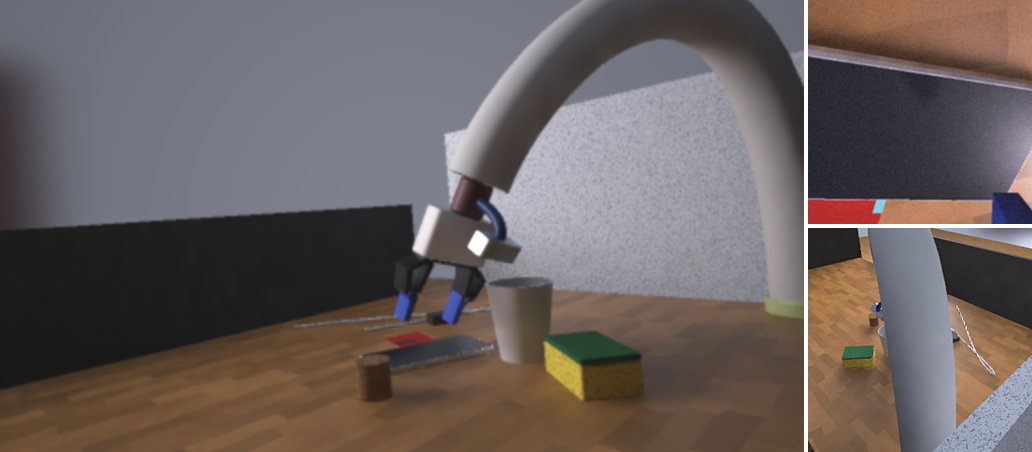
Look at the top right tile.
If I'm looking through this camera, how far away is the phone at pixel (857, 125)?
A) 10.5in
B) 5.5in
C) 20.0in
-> B
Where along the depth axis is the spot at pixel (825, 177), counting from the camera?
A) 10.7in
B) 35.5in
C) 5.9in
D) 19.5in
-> C
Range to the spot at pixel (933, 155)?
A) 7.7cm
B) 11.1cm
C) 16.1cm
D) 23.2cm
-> C
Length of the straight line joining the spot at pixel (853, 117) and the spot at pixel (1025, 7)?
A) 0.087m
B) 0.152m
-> A
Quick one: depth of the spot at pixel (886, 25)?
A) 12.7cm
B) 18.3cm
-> A
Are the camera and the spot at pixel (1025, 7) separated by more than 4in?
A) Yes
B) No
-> A
